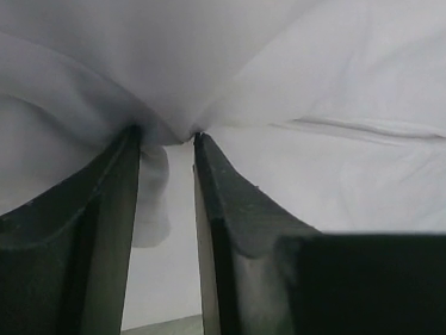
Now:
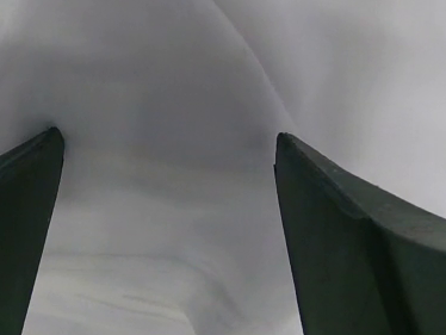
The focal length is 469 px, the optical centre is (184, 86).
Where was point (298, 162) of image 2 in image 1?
on the gripper
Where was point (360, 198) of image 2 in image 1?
on the gripper
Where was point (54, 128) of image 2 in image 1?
moved
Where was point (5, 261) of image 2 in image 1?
on the gripper
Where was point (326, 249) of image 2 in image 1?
on the gripper
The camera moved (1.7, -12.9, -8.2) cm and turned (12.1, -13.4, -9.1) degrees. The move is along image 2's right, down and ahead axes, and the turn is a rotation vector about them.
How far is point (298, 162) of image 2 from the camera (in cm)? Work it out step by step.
Match in image 1: it moves with the camera, so can't triangulate
Estimated depth: about 12.0 cm
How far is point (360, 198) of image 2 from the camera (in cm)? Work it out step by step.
Match in image 1: it moves with the camera, so can't triangulate
Estimated depth: about 9.2 cm
